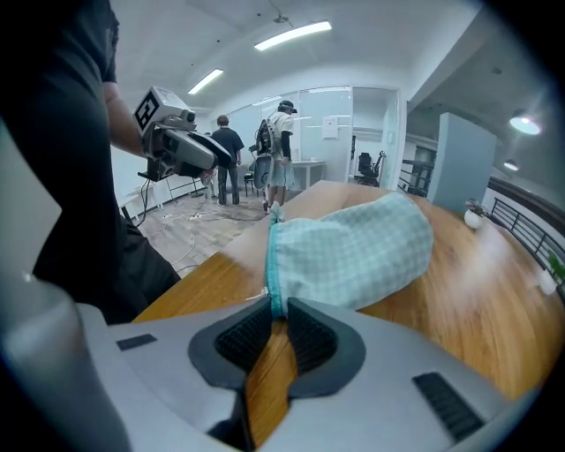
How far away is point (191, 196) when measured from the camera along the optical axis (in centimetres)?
345.4

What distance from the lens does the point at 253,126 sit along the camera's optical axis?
9.467ft

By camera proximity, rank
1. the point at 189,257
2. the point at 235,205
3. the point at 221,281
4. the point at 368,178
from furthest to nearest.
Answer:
the point at 368,178, the point at 235,205, the point at 189,257, the point at 221,281

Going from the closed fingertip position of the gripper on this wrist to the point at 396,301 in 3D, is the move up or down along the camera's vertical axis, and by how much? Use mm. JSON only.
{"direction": "down", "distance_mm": 25}

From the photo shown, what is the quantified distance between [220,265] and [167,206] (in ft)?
14.087

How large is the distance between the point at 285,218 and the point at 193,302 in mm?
198

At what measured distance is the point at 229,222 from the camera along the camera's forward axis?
1.974 m

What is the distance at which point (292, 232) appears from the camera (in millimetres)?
182

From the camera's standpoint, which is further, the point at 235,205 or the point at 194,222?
the point at 235,205

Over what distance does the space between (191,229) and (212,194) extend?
5.465 feet

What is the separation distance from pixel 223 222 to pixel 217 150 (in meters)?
1.950

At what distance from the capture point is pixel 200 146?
160 mm

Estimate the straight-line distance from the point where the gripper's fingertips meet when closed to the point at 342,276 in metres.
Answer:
0.077

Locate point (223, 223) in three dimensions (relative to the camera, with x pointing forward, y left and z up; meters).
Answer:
(1.965, 0.899, 0.118)

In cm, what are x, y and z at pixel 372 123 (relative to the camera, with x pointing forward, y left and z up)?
(314.5, -297.8, 354.7)

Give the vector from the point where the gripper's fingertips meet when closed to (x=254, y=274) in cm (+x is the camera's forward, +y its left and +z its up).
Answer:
(4.7, 2.6, 0.1)

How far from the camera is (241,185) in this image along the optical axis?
3.582 meters

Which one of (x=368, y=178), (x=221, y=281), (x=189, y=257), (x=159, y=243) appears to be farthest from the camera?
(x=368, y=178)

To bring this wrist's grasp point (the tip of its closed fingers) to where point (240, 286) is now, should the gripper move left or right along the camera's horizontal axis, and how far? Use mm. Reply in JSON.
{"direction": "left", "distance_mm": 40}

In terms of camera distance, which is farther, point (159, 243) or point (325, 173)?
point (325, 173)

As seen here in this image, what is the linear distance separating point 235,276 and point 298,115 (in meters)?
3.424

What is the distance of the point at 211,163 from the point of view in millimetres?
173

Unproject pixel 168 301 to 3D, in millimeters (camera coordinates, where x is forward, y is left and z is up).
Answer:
(119, 135, -83)

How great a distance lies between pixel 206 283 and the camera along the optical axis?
0.144 meters

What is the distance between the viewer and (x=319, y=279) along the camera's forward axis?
0.444 ft

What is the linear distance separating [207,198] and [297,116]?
290.7cm

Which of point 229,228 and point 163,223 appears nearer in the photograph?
point 229,228
